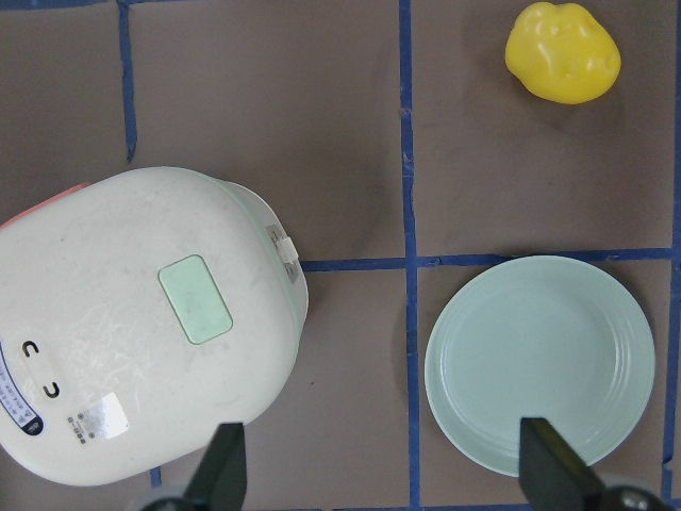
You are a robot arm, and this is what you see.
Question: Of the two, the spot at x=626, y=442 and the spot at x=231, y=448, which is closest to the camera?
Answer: The spot at x=231, y=448.

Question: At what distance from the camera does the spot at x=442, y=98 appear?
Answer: 431 millimetres.

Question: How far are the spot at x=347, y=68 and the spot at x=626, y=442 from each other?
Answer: 432 millimetres.

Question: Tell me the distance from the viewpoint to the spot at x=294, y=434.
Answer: 466 millimetres.

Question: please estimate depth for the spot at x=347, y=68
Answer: 430 millimetres.

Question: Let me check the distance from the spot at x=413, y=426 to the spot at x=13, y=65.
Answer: 489 millimetres.

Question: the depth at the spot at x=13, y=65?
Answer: 434 millimetres.

